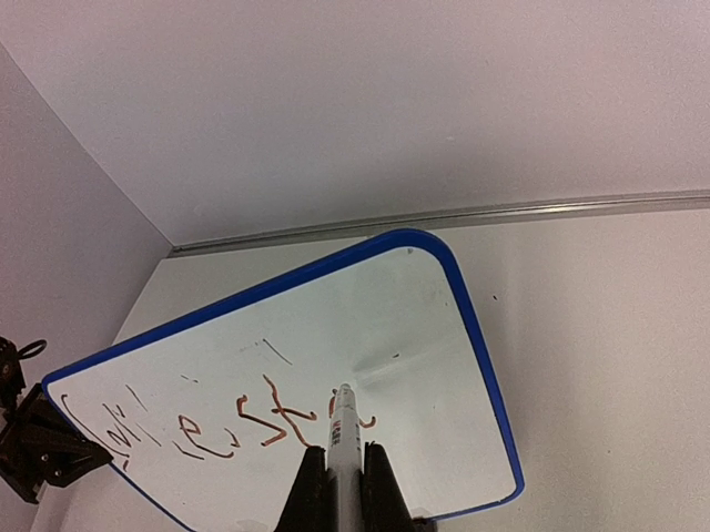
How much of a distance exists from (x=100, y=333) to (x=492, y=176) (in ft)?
2.30

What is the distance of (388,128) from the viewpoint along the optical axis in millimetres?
413

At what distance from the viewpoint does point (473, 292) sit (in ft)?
1.22

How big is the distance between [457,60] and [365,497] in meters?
0.37

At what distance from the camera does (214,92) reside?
42.9 cm

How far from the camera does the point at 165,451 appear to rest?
221mm

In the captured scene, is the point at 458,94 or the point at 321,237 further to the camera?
the point at 321,237

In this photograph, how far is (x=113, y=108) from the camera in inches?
19.13

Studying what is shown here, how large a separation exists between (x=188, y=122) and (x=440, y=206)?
367 millimetres

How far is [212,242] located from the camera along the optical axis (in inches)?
27.71

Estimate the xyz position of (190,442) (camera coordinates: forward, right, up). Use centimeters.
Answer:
(21.2, -10.0, -11.2)

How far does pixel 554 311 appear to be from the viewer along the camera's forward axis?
31.5cm

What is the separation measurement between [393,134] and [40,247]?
603 millimetres

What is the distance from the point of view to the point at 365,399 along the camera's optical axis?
178mm

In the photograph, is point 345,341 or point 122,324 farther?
point 122,324

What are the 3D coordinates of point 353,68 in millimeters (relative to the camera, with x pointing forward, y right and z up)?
(363, 7, 208)

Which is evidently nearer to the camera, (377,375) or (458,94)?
(377,375)
